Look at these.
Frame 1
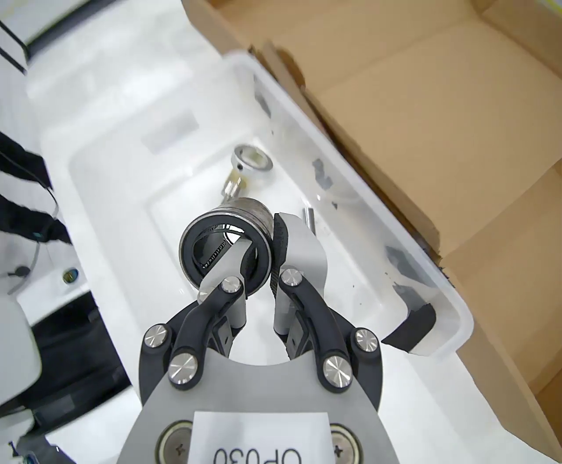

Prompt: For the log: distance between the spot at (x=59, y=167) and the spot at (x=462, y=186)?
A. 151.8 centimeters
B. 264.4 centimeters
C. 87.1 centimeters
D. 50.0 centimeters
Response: D

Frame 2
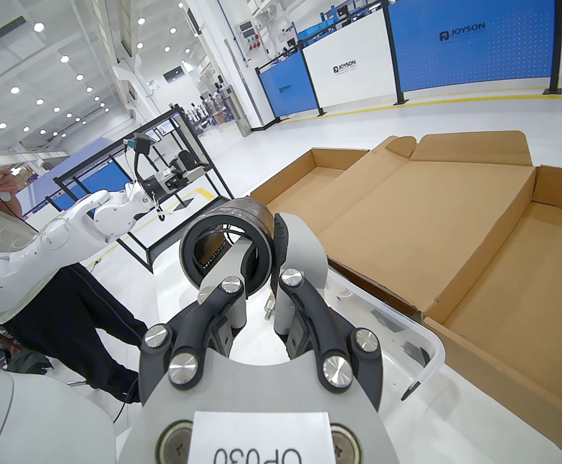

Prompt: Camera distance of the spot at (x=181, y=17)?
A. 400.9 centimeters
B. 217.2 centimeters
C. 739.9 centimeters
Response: A

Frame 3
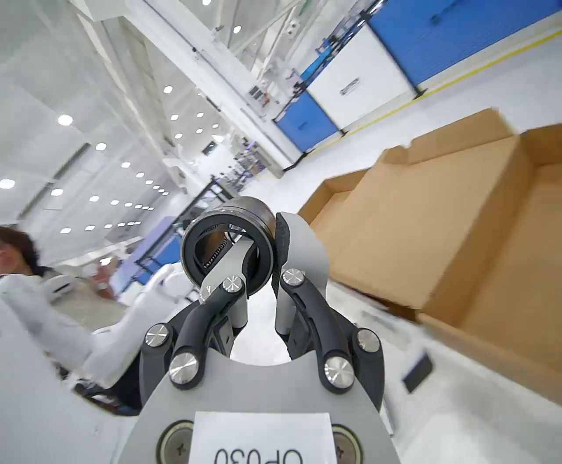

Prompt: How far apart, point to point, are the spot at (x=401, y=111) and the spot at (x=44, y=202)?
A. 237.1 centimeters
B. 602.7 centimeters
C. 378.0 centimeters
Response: B

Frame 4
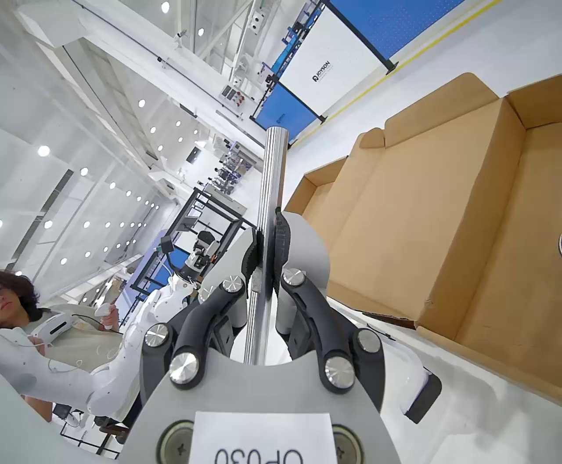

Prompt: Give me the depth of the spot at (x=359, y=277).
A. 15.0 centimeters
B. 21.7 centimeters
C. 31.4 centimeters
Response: C

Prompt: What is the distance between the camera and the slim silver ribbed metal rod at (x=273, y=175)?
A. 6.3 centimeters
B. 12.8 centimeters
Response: B

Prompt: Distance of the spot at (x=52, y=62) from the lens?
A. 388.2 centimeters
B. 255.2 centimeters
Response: B

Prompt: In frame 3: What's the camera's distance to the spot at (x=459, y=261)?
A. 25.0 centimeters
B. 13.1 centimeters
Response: A

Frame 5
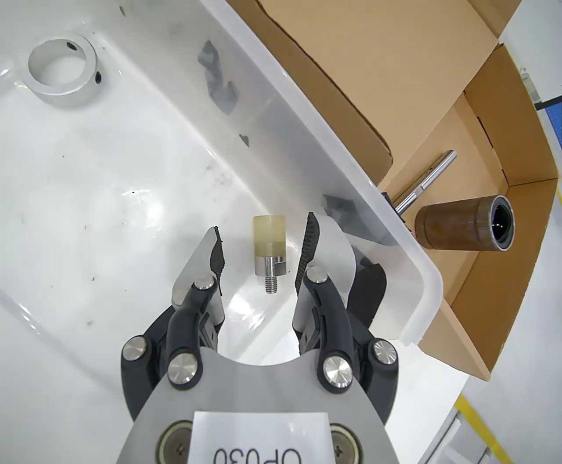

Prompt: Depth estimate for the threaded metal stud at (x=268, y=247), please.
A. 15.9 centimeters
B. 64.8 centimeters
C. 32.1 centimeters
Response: A

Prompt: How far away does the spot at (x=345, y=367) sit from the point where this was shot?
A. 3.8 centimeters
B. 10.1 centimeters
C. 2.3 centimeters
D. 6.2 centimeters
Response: D

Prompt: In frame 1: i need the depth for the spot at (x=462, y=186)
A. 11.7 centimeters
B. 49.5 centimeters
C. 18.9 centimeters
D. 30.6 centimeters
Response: C

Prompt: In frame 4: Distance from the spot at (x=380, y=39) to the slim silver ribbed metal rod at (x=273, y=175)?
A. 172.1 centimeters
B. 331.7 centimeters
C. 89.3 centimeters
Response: B

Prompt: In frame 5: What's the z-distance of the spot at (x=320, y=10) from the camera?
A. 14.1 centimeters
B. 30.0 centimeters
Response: A

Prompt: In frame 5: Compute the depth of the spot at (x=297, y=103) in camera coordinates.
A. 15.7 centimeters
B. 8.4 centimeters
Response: B

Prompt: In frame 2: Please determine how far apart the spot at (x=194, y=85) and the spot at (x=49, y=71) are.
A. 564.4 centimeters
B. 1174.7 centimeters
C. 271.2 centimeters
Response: C

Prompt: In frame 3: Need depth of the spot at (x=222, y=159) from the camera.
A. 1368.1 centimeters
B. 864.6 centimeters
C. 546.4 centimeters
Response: C

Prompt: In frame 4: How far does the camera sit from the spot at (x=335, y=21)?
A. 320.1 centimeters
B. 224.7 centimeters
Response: B

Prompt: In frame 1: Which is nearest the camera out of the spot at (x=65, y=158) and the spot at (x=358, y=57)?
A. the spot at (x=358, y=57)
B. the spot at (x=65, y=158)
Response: A

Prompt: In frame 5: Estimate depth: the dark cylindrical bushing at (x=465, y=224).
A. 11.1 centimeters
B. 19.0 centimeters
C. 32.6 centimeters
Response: B

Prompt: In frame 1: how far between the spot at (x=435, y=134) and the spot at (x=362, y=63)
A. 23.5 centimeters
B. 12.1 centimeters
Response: B

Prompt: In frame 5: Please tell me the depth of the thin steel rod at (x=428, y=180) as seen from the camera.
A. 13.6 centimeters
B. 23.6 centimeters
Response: B

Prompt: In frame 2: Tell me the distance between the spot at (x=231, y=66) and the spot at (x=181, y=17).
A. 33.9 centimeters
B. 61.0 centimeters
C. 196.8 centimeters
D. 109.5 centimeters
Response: C

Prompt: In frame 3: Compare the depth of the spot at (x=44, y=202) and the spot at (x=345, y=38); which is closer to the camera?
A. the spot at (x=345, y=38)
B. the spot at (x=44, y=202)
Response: A

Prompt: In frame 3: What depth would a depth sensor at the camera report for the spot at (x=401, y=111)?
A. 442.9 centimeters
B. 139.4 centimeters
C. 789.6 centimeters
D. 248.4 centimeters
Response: D

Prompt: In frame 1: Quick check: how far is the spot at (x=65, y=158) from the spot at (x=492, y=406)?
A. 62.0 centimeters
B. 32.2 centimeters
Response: A

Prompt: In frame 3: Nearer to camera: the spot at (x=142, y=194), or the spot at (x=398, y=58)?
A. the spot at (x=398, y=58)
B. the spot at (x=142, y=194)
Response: A

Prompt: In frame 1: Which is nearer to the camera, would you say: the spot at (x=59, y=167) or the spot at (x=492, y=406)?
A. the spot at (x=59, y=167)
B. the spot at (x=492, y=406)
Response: B

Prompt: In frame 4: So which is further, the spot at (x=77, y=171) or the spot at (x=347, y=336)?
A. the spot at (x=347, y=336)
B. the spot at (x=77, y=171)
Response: B

